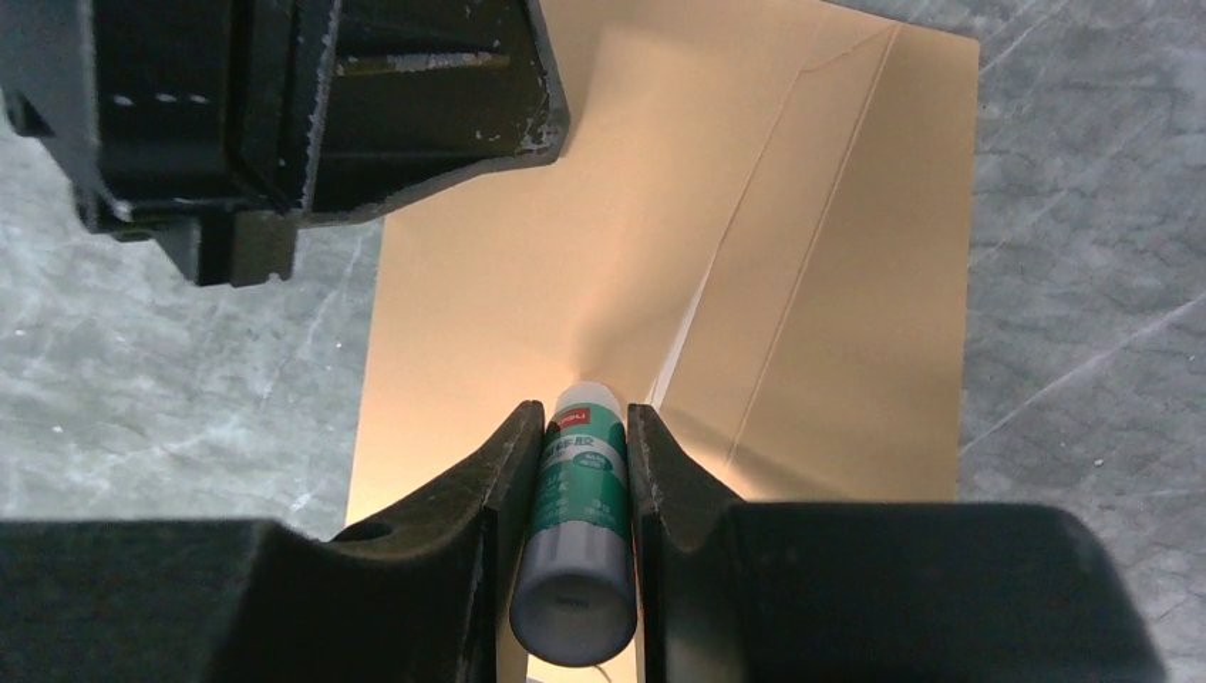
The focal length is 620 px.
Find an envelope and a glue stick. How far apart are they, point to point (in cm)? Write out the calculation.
Envelope: pixel (717, 266), depth ≈ 15.8 cm
Glue stick: pixel (575, 591), depth ≈ 9.3 cm
Difference in the image plane ≈ 6.5 cm
Depth difference = 15.8 − 9.3 = 6.5 cm
Total distance = √(difference in the image plane² + depth difference²) = √(6.5² + 6.5²) = 9.2 cm
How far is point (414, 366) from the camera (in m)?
0.18
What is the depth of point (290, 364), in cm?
19.1
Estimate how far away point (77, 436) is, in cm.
21.6
